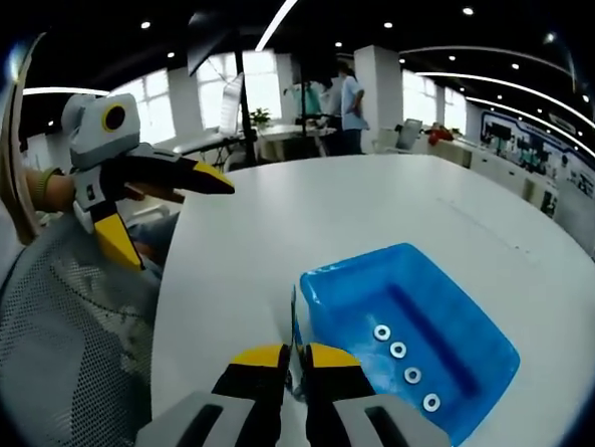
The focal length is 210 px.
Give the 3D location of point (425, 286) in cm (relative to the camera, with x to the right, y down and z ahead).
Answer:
(12.0, 5.6, 16.5)

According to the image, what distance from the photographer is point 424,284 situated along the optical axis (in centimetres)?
16.7

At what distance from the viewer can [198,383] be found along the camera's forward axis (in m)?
0.124

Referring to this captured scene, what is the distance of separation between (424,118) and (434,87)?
1077 millimetres

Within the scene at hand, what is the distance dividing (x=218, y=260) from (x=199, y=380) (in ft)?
0.541

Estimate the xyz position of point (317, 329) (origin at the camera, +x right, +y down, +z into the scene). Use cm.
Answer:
(1.7, 8.8, 15.9)

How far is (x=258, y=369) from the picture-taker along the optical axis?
0.222ft

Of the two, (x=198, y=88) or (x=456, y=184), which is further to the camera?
(x=198, y=88)

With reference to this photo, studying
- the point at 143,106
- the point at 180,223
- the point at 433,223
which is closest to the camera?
the point at 433,223

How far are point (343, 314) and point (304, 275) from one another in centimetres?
6.1

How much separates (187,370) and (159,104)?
14.886ft

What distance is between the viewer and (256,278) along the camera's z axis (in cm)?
23.7

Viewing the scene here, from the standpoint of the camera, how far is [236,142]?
2.268 feet

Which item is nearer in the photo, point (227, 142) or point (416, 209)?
point (416, 209)

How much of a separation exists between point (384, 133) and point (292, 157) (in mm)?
1578

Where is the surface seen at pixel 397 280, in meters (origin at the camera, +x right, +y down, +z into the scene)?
(0.105, 0.058, 0.198)

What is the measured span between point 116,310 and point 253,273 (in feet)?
0.569

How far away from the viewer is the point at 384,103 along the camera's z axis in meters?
3.156

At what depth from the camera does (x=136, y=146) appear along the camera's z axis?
169 millimetres

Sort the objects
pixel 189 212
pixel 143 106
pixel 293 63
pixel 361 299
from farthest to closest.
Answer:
pixel 143 106 > pixel 293 63 > pixel 189 212 > pixel 361 299

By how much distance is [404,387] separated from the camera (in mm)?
112

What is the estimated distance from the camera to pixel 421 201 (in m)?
0.410

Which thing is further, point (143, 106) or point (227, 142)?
point (143, 106)
